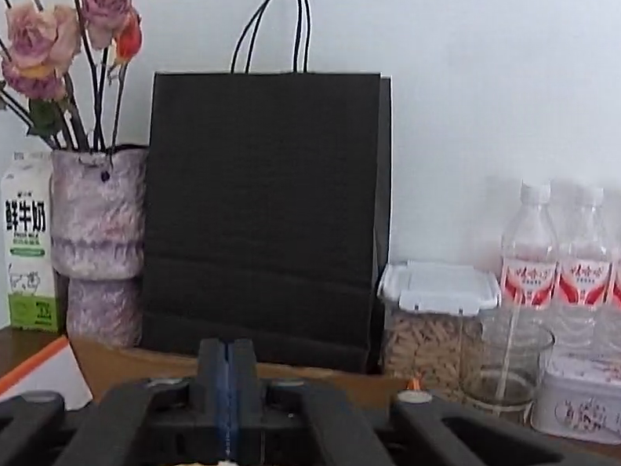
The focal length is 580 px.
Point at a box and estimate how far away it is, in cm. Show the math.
Location: (23, 188)
Opposite edges: (23, 152), (37, 329)
Apparent span = √((37 − 23)² + (329 − 152)²) = 178 px
Real span ≈ 23.7 cm
Depth = focal length × real span / apparent span = 580 × 23.7 / 178 = 77.2 cm
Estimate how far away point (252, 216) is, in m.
0.595
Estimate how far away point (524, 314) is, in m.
0.542
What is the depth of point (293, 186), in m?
0.572
